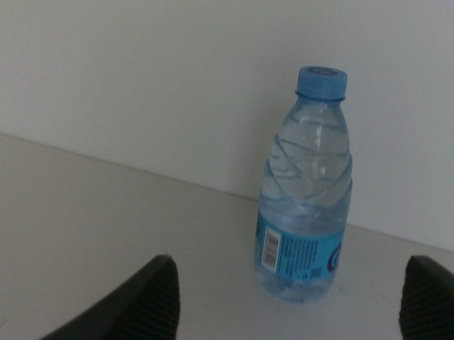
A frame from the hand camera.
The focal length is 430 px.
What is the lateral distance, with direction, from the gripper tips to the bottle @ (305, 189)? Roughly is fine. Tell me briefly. Close to 0.02 metres to the right.
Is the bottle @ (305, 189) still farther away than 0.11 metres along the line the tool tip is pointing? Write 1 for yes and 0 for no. 1
